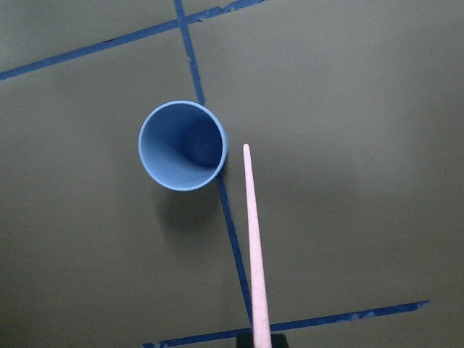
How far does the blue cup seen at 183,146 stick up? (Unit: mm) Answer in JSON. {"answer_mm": 102}
